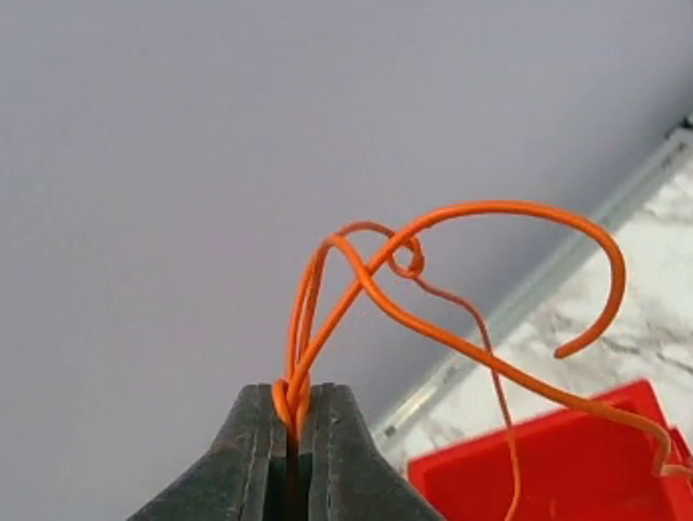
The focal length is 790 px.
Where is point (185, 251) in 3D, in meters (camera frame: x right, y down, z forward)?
(-0.093, -0.005, 0.453)

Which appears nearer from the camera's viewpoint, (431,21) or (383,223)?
(431,21)

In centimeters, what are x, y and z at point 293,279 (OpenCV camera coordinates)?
(-3.3, 1.2, 49.3)

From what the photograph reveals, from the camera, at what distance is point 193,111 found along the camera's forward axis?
1.405 feet

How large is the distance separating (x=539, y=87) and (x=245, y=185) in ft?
0.697

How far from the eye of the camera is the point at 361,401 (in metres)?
0.550

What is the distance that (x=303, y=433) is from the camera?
11.4 cm

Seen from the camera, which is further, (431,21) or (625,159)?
(625,159)

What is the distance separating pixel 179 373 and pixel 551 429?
9.18 inches

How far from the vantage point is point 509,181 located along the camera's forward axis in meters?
0.545

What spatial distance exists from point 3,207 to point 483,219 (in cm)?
30.8

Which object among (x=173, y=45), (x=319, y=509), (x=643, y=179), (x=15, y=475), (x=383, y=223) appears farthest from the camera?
(x=643, y=179)

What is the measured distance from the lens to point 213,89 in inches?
16.92

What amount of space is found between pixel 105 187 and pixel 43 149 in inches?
1.46

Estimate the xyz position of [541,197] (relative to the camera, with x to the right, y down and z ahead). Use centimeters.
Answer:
(13.9, -4.4, 56.4)

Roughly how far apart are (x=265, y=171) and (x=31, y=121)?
13.0 centimetres

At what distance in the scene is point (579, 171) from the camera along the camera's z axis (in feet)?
1.873

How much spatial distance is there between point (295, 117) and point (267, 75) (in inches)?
1.17

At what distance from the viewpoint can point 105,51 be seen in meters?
0.398

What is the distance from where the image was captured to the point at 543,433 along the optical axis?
35.2cm

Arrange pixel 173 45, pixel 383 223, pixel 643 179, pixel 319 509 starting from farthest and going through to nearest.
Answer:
1. pixel 643 179
2. pixel 383 223
3. pixel 173 45
4. pixel 319 509

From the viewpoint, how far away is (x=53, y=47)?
386mm

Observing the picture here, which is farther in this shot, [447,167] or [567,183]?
[567,183]
